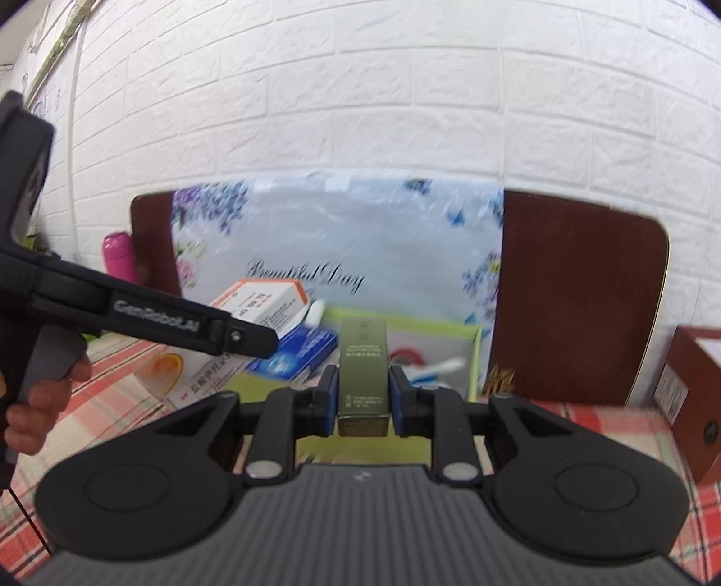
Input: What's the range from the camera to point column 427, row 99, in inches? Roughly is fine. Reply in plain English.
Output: The range from the camera to point column 427, row 99 is 13 in.
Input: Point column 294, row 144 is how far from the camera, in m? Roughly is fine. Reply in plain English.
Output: The camera is separated from point column 294, row 144 by 0.40 m.
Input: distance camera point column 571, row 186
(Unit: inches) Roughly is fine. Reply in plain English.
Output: Point column 571, row 186 is at a depth of 12 in.
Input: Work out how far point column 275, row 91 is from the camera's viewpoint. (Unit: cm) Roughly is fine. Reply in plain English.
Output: In camera coordinates, point column 275, row 91 has a depth of 38 cm.
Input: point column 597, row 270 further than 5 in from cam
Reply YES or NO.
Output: YES
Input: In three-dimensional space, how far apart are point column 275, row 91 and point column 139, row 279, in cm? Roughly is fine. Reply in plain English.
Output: The Euclidean distance from point column 275, row 91 to point column 139, row 279 measures 45 cm.
